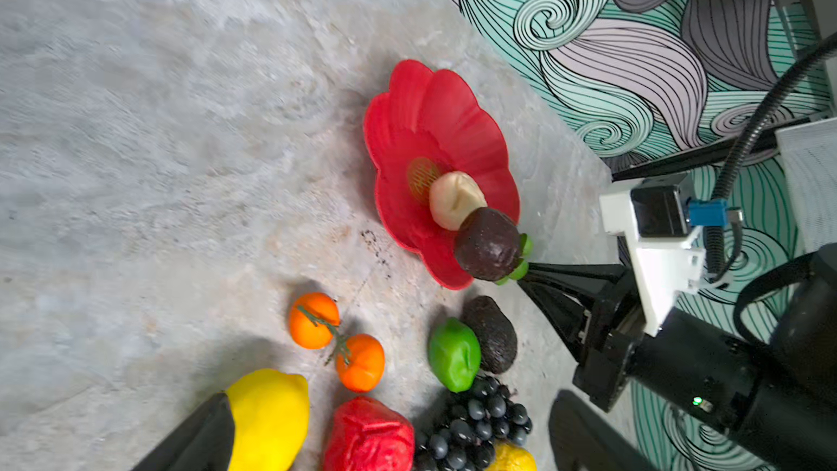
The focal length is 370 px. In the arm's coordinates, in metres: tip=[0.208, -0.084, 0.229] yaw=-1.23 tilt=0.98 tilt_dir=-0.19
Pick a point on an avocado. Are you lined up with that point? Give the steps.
Avocado: at (493, 333)
Where the gripper would land if it went straight down: (194, 361)
Gap right in the picture ≈ 0.288 m
Gap up in the picture ≈ 0.017 m
Picture right, in the arm's axes = (cos(yaw), sin(yaw)) = (cos(-1.23), sin(-1.23)) = (0.334, -0.942)
Picture up, in the arm's axes = (-sin(yaw), cos(yaw)) = (0.942, 0.334)
Move = gap right × picture right + gap up × picture up = 0.288 × (0.334, -0.942) + 0.017 × (0.942, 0.334) = (0.112, -0.266) m
Goal = tip + move = (0.208, -0.084) + (0.112, -0.266) = (0.320, -0.350) m
Distance to move = √(0.112² + (-0.266)²) = 0.289 m
Lined up (within 0.02 m)? 0.289 ≥ 0.02, so no
